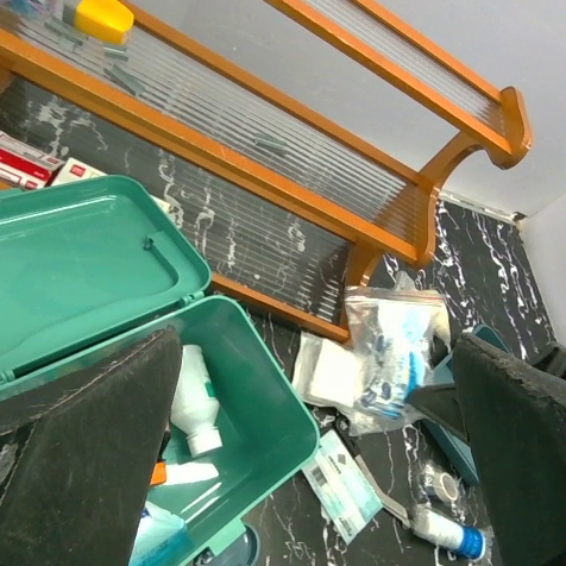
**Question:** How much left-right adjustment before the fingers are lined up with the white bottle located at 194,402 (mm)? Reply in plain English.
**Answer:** Estimate: 112 millimetres to the left.

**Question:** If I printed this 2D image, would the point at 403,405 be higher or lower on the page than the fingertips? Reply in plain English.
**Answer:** In the 2D image, the point at 403,405 appears lower than the fingertips.

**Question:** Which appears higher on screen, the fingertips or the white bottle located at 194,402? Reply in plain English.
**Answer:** The fingertips are higher in the image.

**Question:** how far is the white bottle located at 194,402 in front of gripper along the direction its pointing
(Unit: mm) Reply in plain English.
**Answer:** Roughly 106 millimetres.

